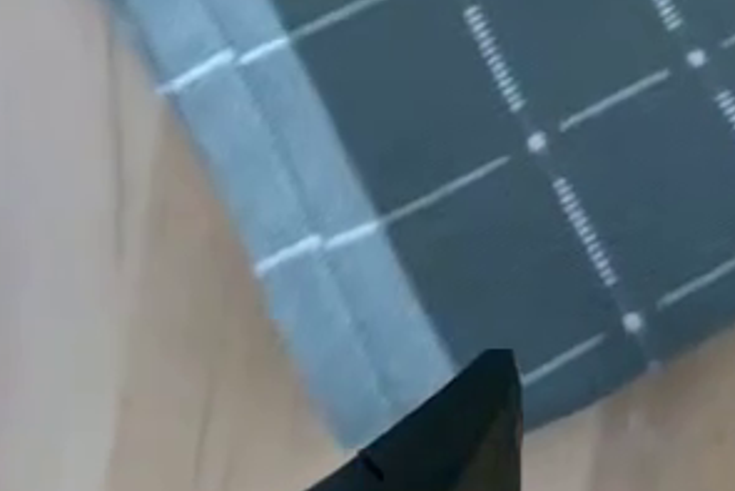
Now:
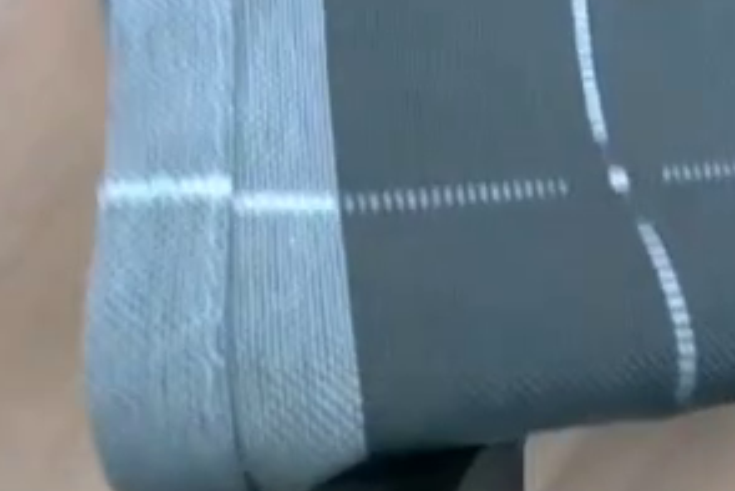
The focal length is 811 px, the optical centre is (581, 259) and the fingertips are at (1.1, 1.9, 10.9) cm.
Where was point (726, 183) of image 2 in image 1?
[608, 112]
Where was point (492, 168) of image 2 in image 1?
[458, 163]
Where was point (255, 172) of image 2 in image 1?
[329, 222]
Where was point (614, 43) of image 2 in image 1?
[506, 25]
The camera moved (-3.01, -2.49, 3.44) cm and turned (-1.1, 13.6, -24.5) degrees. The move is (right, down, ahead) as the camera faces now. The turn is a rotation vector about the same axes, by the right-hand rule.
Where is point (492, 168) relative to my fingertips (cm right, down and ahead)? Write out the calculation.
In image 1: (458, 163)
Lens distortion: small
Corrected for the turn = (458, 163) rotated by (1.1, -13.6, 24.5) degrees = (315, 54)
Disparity in x = 315 − 492 = -177 px
Pixels from centre = 315 − 581 = -266 px
Depth = (focal length × move right − pixels from centre × move ahead) / disparity = (811 × (-3.01) − (-266) × 3.44) / (-177) = (-2441.11 − (-915.04)) / (-177) = -1526.07 / (-177) = 8.6 cm
Right of the camera = (x − centre x) × depth / focal length = (492 − 581) × 8.6 / 811 = -0.9 cm
Down from the camera = (y − centre y) × depth / focal length = (168 − 259) × 8.6 / 811 = -1.0 cm
From the fingertips = (right, down, depth) − fingertips = (-0.9, -1.0, 8.6) − (1.1, 1.9, 10.9) = (-2.0, -2.9, -2.3) cm
Between the fingers? no
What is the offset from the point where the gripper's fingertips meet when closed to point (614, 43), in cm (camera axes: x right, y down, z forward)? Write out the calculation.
In image 1: (506, 25)
Lens distortion: small
Corrected for the turn = (506, 25) rotated by (1.1, -13.6, 24.5) degrees = (423, -52)
Disparity in x = 423 − 614 = -191 px
Pixels from centre = 423 − 581 = -158 px
Depth = (focal length × move right − pixels from centre × move ahead) / disparity = (811 × (-3.01) − (-158) × 3.44) / (-191) = (-2441.11 − (-543.52)) / (-191) = -1897.59 / (-191) = 9.9 cm
Right of the camera = (x − centre x) × depth / focal length = (614 − 581) × 9.9 / 811 = 0.4 cm
Down from the camera = (y − centre y) × depth / focal length = (43 − 259) × 9.9 / 811 = -2.6 cm
From the fingertips = (right, down, depth) − fingertips = (0.4, -2.6, 9.9) − (1.1, 1.9, 10.9) = (-0.7, -4.5, -1.0) cm
Between the fingers? no
